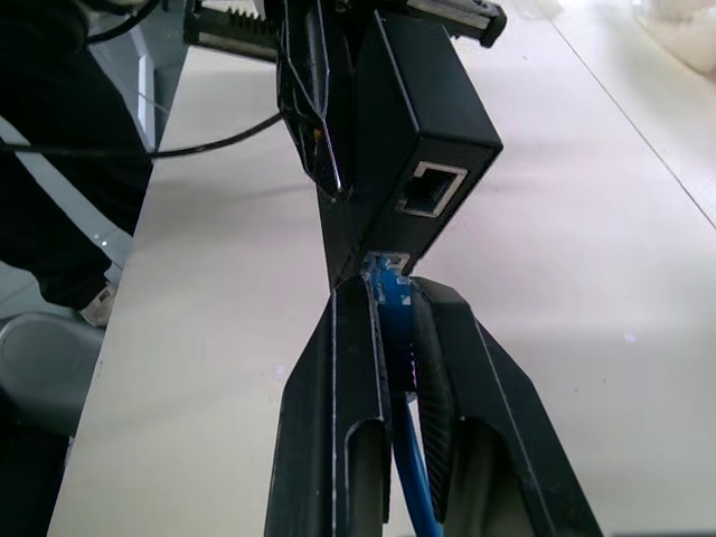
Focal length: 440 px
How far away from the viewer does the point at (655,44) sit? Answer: about 430 millimeters
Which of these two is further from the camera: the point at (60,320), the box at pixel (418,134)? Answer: the point at (60,320)
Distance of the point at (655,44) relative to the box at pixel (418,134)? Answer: about 493 millimeters
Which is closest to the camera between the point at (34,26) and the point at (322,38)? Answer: the point at (322,38)
